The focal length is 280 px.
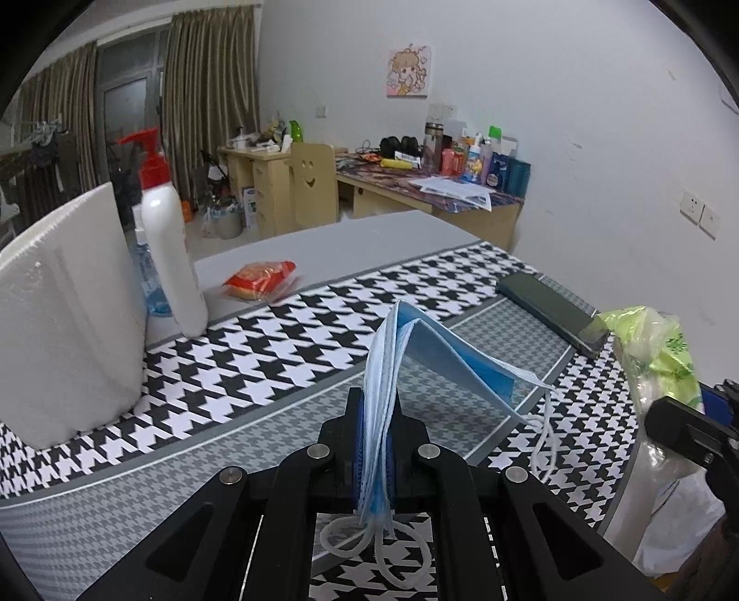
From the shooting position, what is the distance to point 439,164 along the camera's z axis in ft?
3.332

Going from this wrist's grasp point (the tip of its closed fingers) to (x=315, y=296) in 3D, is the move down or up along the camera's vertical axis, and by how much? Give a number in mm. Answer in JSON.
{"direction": "up", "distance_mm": 63}

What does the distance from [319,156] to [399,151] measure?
395 millimetres

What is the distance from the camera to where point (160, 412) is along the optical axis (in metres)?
0.175

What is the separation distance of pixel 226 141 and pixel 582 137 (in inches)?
138.72

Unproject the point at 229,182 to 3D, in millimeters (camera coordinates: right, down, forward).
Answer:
(-1413, -1392, 2335)

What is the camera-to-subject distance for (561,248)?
0.890 m

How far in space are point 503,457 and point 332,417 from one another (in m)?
0.129

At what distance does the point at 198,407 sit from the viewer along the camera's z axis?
0.187 m

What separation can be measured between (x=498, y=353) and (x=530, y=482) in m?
0.213

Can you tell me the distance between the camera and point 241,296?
288mm

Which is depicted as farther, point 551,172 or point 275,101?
point 275,101

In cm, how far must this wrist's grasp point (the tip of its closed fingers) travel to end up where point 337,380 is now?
9.6

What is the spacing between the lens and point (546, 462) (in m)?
0.168

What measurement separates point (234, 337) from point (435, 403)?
0.623 feet

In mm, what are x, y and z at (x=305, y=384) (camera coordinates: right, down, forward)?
(-52, 49, 216)

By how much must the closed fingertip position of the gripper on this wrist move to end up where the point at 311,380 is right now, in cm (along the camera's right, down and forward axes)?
(-4.7, 1.2, 8.9)

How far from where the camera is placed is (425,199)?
0.658 m

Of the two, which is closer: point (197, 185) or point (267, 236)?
point (267, 236)

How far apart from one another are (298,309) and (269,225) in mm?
1718

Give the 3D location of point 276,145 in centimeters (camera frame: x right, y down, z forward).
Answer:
(-62.4, -116.3, 153.8)

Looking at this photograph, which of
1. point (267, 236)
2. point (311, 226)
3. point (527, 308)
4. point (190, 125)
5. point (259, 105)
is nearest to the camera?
point (527, 308)

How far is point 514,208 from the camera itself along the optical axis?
3.031ft

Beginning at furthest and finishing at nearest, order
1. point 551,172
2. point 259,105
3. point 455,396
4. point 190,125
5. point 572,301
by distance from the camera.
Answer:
point 259,105 > point 190,125 > point 551,172 > point 572,301 > point 455,396

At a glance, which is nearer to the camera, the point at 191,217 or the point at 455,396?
the point at 455,396

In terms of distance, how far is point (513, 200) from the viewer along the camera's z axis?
831mm

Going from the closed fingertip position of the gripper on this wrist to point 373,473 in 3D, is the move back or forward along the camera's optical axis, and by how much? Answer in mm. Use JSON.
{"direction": "back", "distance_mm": 44}
